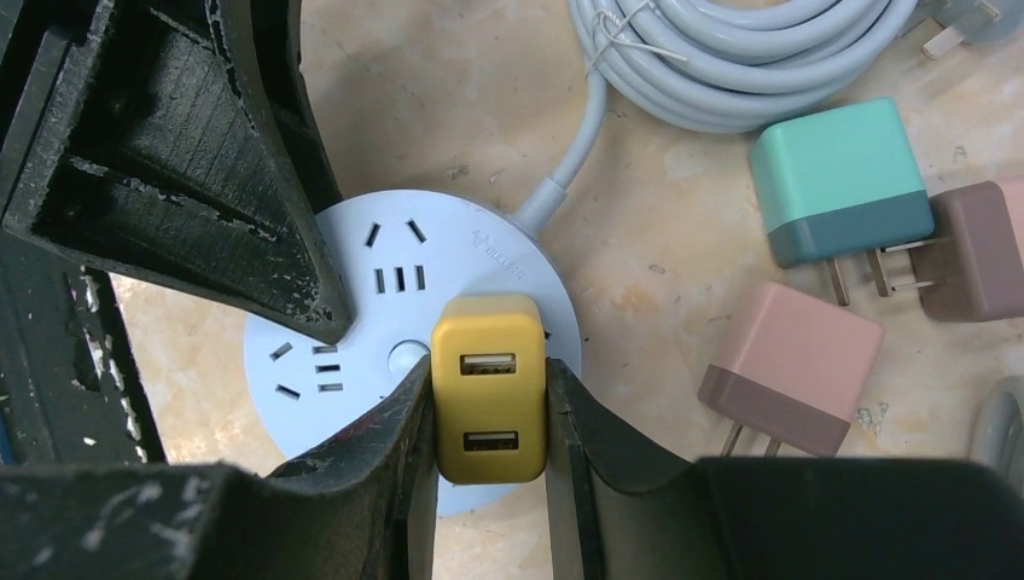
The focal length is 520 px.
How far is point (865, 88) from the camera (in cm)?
18.3
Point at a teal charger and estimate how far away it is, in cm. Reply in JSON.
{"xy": [833, 166], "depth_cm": 15.9}
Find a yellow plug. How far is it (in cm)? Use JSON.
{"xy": [488, 331], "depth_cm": 11.7}
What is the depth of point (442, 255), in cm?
15.8
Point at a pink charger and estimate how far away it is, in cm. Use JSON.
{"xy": [787, 373], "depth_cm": 15.8}
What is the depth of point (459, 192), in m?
0.206
